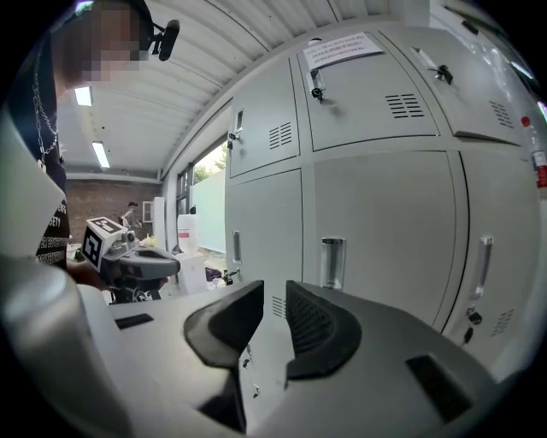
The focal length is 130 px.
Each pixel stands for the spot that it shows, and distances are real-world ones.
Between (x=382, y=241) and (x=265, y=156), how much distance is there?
32.9cm

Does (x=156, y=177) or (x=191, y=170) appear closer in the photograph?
(x=191, y=170)

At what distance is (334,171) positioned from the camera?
0.230m

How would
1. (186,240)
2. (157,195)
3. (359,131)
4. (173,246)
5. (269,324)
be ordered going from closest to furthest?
(359,131)
(269,324)
(186,240)
(173,246)
(157,195)

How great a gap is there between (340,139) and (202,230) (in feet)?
8.387

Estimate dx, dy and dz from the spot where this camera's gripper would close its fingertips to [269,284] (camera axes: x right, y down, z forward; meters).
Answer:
(-0.008, 0.128, 0.217)

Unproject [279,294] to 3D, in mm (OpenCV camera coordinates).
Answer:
(13, 200, 304)

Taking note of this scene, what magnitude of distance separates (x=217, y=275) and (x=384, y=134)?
6.987ft

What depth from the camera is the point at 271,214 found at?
319 mm

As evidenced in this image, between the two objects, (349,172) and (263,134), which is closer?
(349,172)

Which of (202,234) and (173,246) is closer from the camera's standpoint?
(202,234)

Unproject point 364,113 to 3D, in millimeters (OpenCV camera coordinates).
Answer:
(179, -208, 185)

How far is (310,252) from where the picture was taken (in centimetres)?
25.9

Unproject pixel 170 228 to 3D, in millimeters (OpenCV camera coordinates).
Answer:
(-2800, 313, 2905)

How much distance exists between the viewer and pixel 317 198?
25.2 centimetres

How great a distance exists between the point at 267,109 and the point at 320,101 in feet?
0.566

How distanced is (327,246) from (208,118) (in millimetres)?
2220

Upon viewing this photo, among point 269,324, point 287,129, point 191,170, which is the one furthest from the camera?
point 191,170

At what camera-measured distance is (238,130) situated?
404mm

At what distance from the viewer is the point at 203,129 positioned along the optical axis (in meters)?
1.612

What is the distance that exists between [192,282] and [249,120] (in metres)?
1.685

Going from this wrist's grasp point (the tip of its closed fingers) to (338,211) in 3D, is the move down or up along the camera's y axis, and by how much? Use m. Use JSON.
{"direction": "up", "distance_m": 0.063}

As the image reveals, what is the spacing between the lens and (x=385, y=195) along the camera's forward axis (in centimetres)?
17.8

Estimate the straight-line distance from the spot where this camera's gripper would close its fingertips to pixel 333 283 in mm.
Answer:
186

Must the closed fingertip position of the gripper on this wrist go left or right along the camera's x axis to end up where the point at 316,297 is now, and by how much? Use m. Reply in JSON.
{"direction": "right", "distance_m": 0.035}

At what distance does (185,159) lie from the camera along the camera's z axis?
7.869 feet

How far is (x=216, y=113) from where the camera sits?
4.595 feet
